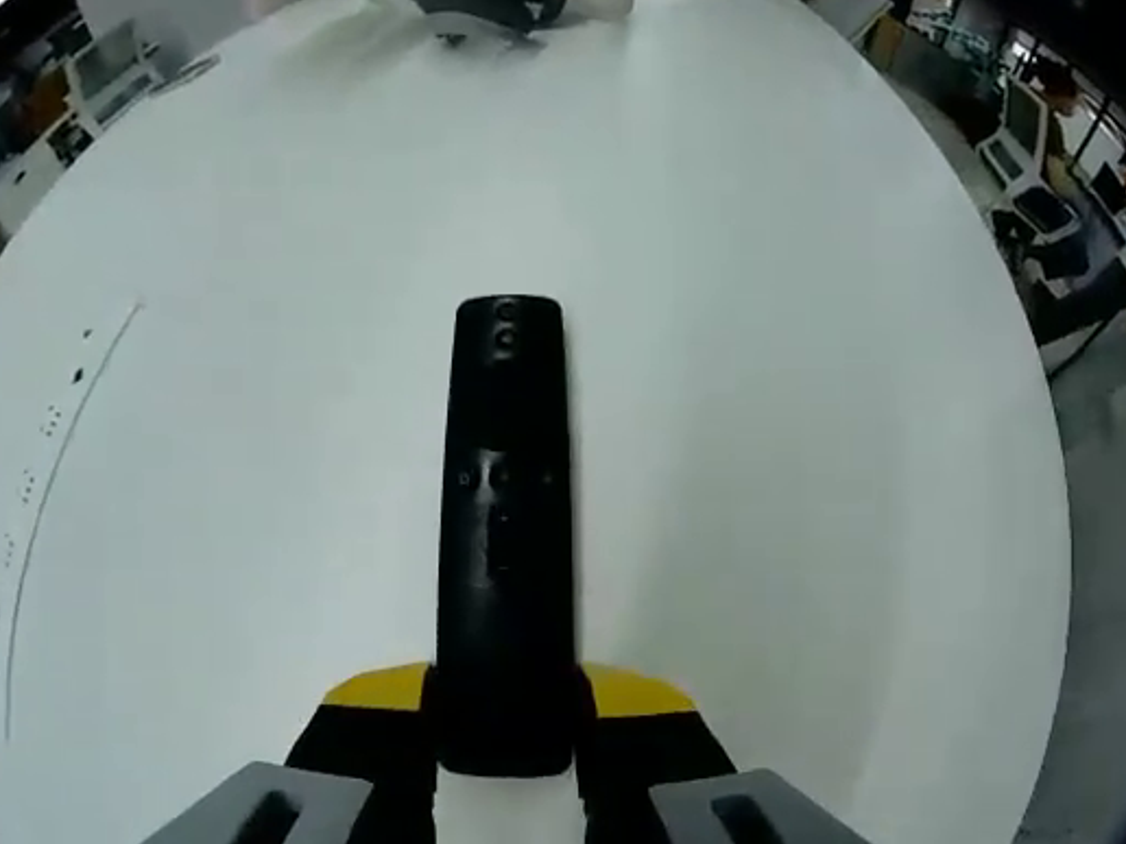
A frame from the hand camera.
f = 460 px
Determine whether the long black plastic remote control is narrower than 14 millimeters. Nope.
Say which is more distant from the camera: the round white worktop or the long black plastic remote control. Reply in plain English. Between the round white worktop and the long black plastic remote control, the one lying at greater depth is the round white worktop.
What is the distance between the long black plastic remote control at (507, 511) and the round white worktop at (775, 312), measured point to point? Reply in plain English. The direct distance between the long black plastic remote control and the round white worktop works out to 145 millimeters.
